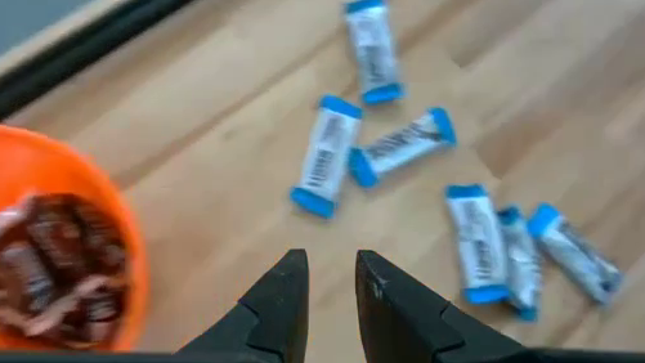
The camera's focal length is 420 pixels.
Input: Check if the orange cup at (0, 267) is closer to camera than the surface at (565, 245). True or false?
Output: true
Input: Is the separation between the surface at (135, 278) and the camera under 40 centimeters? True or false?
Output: true
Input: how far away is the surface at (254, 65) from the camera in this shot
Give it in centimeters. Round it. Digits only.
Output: 34
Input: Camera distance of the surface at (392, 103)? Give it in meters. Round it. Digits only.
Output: 0.36
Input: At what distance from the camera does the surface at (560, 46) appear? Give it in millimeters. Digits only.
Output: 405
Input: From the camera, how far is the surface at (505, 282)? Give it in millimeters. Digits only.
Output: 325
